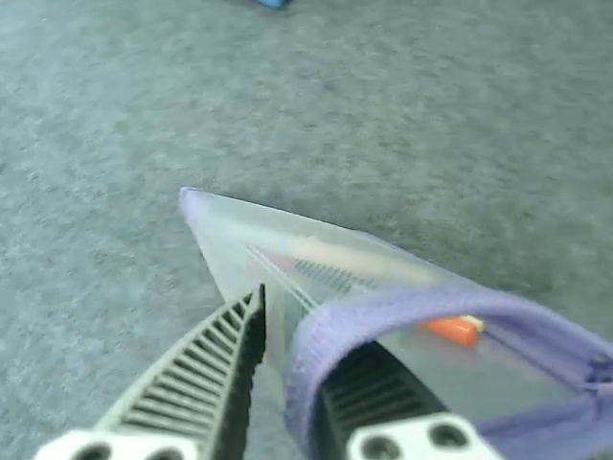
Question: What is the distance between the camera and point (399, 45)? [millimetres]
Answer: 331 millimetres.

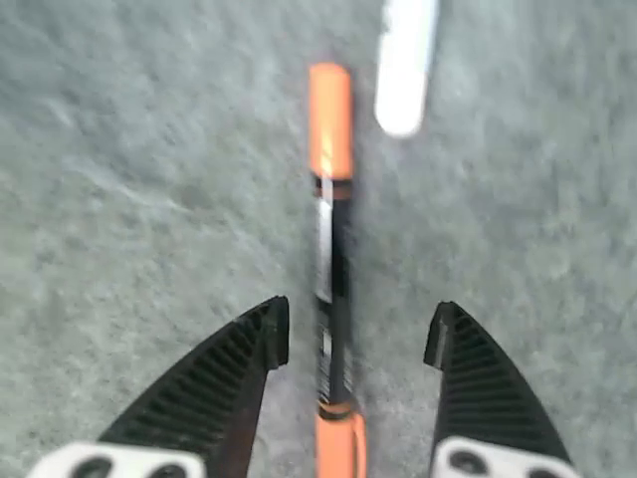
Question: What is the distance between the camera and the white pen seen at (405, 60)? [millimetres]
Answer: 123 millimetres.

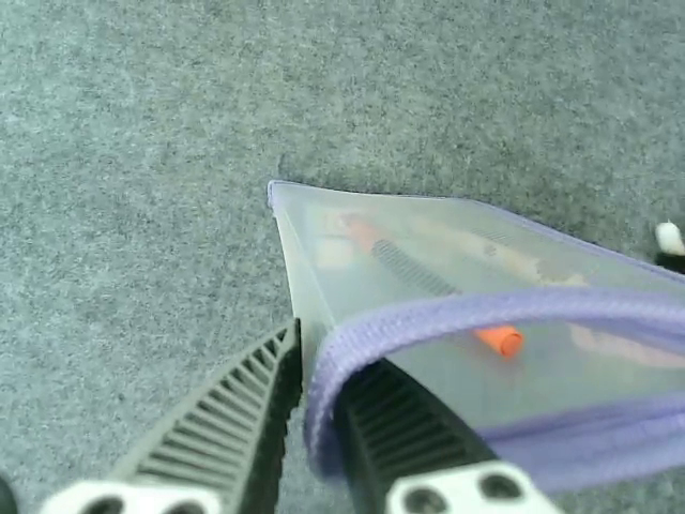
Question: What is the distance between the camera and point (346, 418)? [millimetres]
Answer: 101 millimetres.

